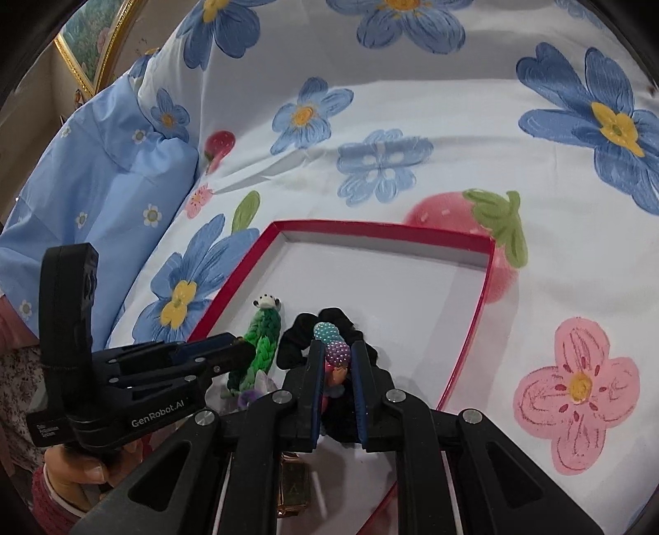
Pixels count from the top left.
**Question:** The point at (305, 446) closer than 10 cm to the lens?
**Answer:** Yes

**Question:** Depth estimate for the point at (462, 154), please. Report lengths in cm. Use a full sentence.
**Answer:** Along the camera's viewing axis, the point at (462, 154) is 19.1 cm out.

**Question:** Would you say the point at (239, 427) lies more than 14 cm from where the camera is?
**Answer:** No

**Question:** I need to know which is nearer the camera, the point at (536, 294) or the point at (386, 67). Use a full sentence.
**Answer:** Looking at the point at (536, 294) and the point at (386, 67), the camera sits closer to the point at (536, 294).

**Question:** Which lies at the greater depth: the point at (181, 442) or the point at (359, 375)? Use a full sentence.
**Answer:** Seen from the camera, of the point at (181, 442) and the point at (359, 375) the further one is the point at (359, 375).

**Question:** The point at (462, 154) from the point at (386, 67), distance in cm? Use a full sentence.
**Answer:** A string stretched from the point at (462, 154) to the point at (386, 67) would measure 17.1 cm.

